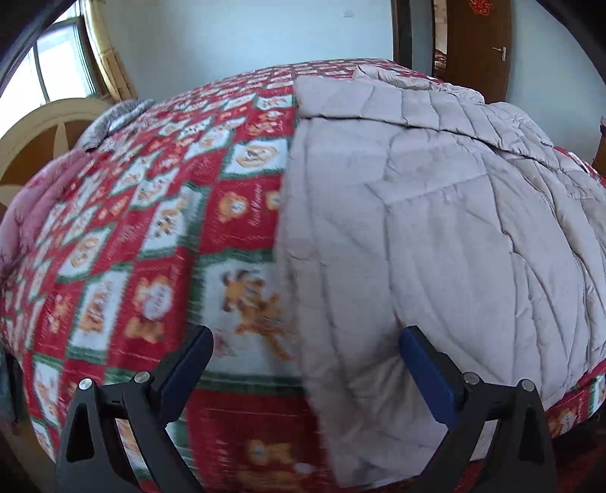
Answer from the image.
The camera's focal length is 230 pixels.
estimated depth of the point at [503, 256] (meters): 0.11
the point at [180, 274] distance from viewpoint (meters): 0.15
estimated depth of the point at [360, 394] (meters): 0.09
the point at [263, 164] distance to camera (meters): 0.23
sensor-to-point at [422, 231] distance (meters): 0.13
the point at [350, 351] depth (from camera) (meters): 0.10
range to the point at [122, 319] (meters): 0.13
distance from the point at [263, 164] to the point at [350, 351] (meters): 0.21
